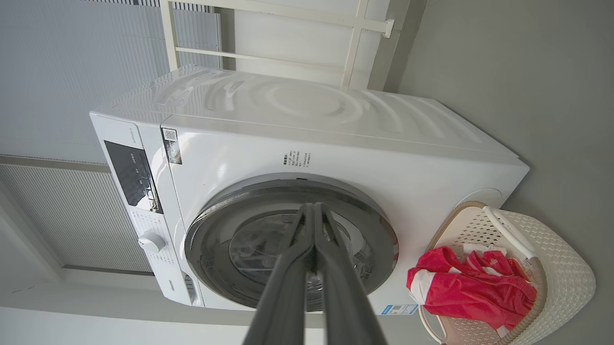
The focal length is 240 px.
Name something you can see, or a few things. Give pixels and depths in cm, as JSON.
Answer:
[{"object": "basket", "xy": [552, 259], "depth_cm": 31.9}]

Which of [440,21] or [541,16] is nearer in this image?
[541,16]

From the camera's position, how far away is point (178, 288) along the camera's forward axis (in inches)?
28.22

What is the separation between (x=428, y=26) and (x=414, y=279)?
96.0cm

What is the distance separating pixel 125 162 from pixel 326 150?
386mm

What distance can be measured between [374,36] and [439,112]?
76.6cm

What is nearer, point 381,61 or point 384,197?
point 384,197

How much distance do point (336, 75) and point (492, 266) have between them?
3.880 feet

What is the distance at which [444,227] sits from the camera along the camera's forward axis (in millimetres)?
527

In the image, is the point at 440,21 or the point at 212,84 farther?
the point at 440,21

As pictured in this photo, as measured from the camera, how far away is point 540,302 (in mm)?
303

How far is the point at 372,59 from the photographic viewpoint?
1.264 metres

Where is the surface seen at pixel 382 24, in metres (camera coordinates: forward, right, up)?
(1.120, 0.374, 0.818)

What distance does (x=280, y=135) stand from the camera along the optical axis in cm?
42.1

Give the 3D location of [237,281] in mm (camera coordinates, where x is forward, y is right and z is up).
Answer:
(635, -182, -243)

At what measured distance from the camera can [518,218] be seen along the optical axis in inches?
15.56

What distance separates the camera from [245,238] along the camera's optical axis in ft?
1.857

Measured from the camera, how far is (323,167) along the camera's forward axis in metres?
0.445
